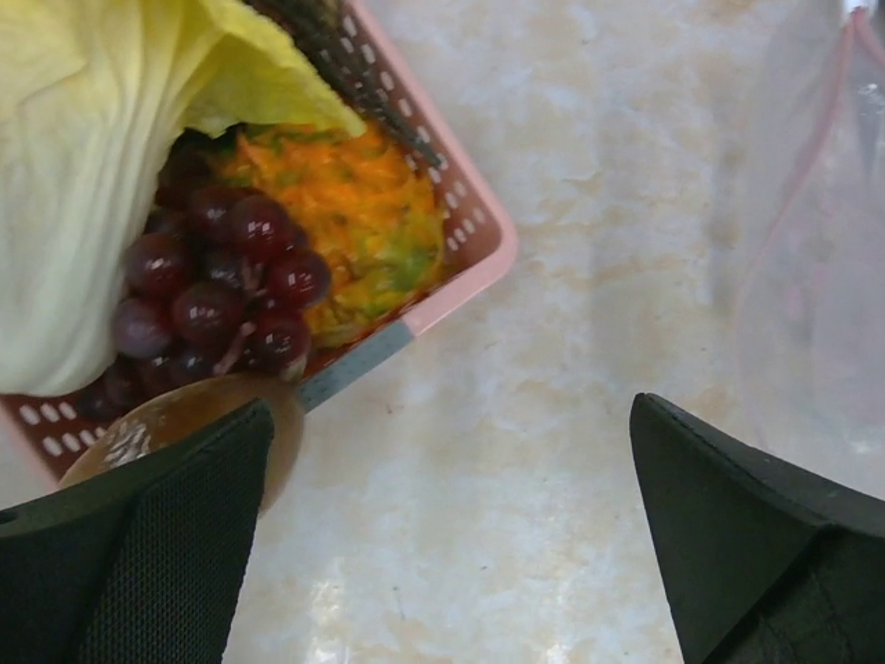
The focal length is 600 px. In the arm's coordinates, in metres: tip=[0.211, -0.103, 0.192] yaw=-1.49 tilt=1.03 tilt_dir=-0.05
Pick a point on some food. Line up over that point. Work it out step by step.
Food: pixel (32, 97)
Going straight down, the gripper lands at: (382, 415)
Offset right in the picture ≈ -0.114 m
Offset up in the picture ≈ 0.084 m
Picture right, in the arm's axes = (cos(yaw), sin(yaw)) = (cos(-1.49), sin(-1.49)) = (0.081, -0.997)
Picture up, in the arm's axes = (-sin(yaw), cos(yaw)) = (0.997, 0.081)
Move = offset right × picture right + offset up × picture up = -0.114 × (0.081, -0.997) + 0.084 × (0.997, 0.081) = (0.075, 0.120) m
Target = tip + move = (0.211, -0.103) + (0.075, 0.120) = (0.286, 0.017) m
Length of the move = √(0.075² + 0.120²) = 0.142 m
Lined up to begin with (within 0.02 m)? 0.142 ≥ 0.02, so no
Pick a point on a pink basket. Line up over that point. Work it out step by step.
Pink basket: pixel (51, 435)
Going straight down, the gripper lands at: (382, 415)
Offset right in the picture ≈ -0.134 m
Offset up in the picture ≈ -0.009 m
Picture right, in the arm's axes = (cos(yaw), sin(yaw)) = (cos(-1.49), sin(-1.49)) = (0.081, -0.997)
Picture up, in the arm's axes = (-sin(yaw), cos(yaw)) = (0.997, 0.081)
Move = offset right × picture right + offset up × picture up = -0.134 × (0.081, -0.997) + (-0.009) × (0.997, 0.081) = (-0.020, 0.133) m
Target = tip + move = (0.211, -0.103) + (-0.020, 0.133) = (0.191, 0.030) m
Length of the move = √((-0.020)² + 0.133²) = 0.134 m
Lined up to begin with (within 0.02 m)? 0.134 ≥ 0.02, so no
